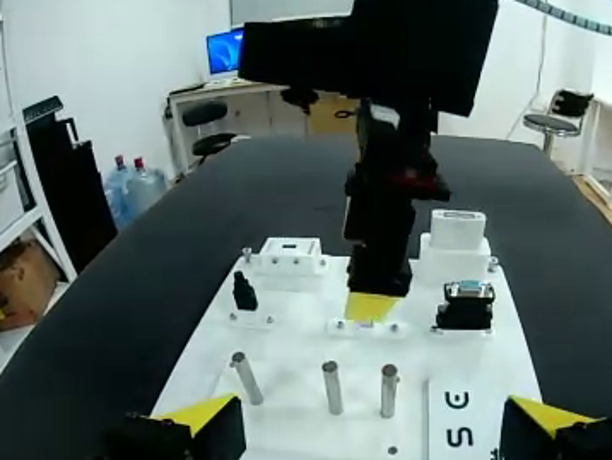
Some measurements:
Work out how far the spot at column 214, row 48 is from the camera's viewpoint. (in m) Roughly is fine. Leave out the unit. 2.86
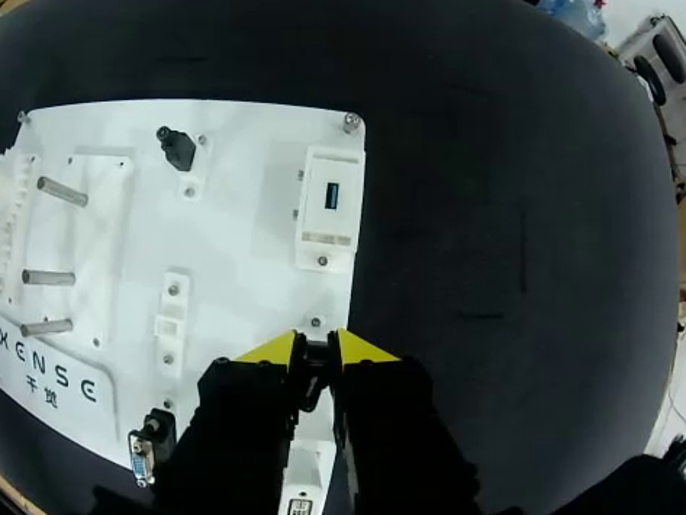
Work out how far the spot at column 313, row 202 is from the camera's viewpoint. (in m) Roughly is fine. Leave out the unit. 0.13
